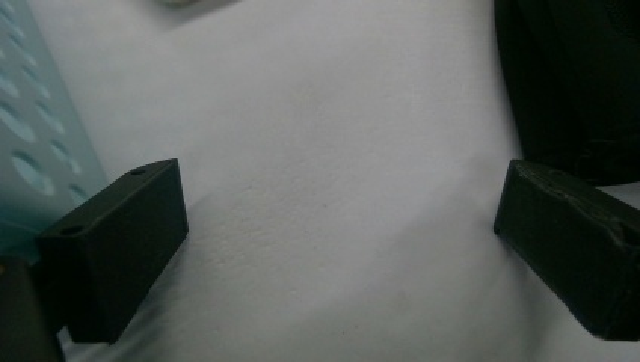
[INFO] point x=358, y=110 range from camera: 11.7 centimeters
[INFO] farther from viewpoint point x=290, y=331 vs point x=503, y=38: point x=503, y=38
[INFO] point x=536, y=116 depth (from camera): 10.1 centimeters
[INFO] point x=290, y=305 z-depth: 9.0 centimeters
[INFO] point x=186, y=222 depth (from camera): 9.2 centimeters
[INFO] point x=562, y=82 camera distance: 9.8 centimeters
